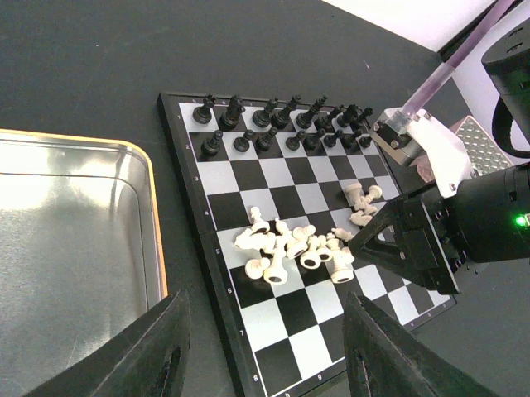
Query: For alignment with the black-and-white checkered chessboard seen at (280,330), how should the TCP move sideways and vertically in the tool frame in m?
Result: Go 0.009 metres right and 0.128 metres down.
Query: How deep is the black-and-white checkered chessboard relative to the fingertips, in the gripper's pointing direction in m?
Result: 0.111 metres in the pointing direction.
